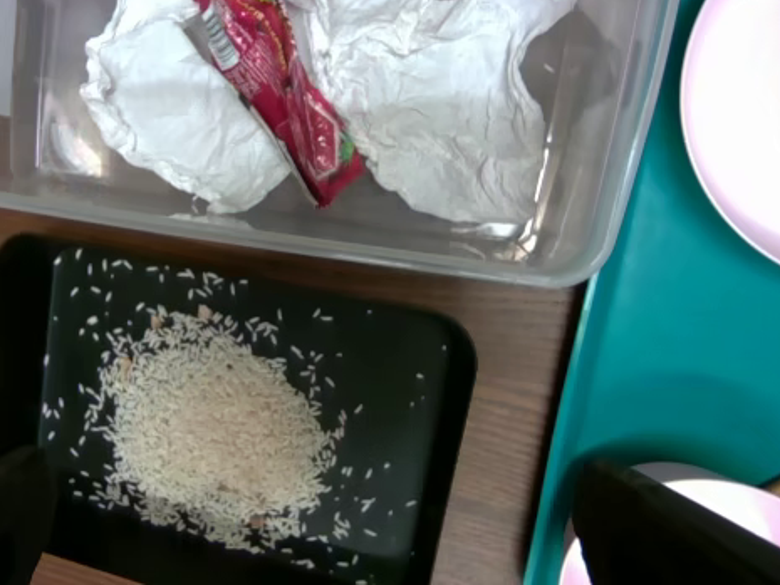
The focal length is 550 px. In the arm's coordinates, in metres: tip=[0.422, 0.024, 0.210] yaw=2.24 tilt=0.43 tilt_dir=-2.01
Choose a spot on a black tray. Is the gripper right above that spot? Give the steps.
Black tray: at (395, 342)
Spot straight below the gripper: (390, 317)
Gap right in the image ≈ 0.003 m
Gap up in the image ≈ -0.014 m
Image right, in the arm's axes = (cos(yaw), sin(yaw)) = (cos(2.24), sin(2.24)) = (-0.620, 0.784)
Image up, in the arm's axes = (-sin(yaw), cos(yaw)) = (-0.784, -0.620)
Move = gap right * image right + gap up * image up = 0.003 * (-0.620, 0.784) + (-0.014) * (-0.784, -0.620) = (0.009, 0.011) m
New position = tip + move = (0.422, 0.024) + (0.009, 0.011) = (0.431, 0.035) m
Distance to move = sqrt(0.009^2 + 0.011^2) = 0.014 m
Lined up (within 0.02 m)? 0.014 < 0.02, so yes
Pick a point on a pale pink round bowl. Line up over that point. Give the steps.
Pale pink round bowl: at (769, 59)
Spot straight below the gripper: (390, 317)
Gap right in the image ≈ 0.170 m
Gap up in the image ≈ 0.127 m
Image right, in the arm's axes = (cos(yaw), sin(yaw)) = (cos(2.24), sin(2.24)) = (-0.620, 0.784)
Image up, in the arm's axes = (-sin(yaw), cos(yaw)) = (-0.784, -0.620)
Move = gap right * image right + gap up * image up = 0.170 * (-0.620, 0.784) + 0.127 * (-0.784, -0.620) = (-0.205, 0.055) m
New position = tip + move = (0.422, 0.024) + (-0.205, 0.055) = (0.217, 0.079) m
Distance to move = sqrt((-0.205)^2 + 0.055^2) = 0.212 m
Lined up to begin with (within 0.02 m)? 0.212 >= 0.02, so no
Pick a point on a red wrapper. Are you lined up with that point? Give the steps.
Red wrapper: at (250, 32)
Spot straight below the gripper: (390, 317)
Gap right in the image ≈ -0.070 m
Gap up in the image ≈ 0.144 m
Image right, in the arm's axes = (cos(yaw), sin(yaw)) = (cos(2.24), sin(2.24)) = (-0.620, 0.784)
Image up, in the arm's axes = (-sin(yaw), cos(yaw)) = (-0.784, -0.620)
Move = gap right * image right + gap up * image up = -0.070 * (-0.620, 0.784) + 0.144 * (-0.784, -0.620) = (-0.069, -0.144) m
New position = tip + move = (0.422, 0.024) + (-0.069, -0.144) = (0.353, -0.120) m
Distance to move = sqrt((-0.069)^2 + (-0.144)^2) = 0.160 m
Lined up (within 0.02 m)? 0.160 >= 0.02, so no
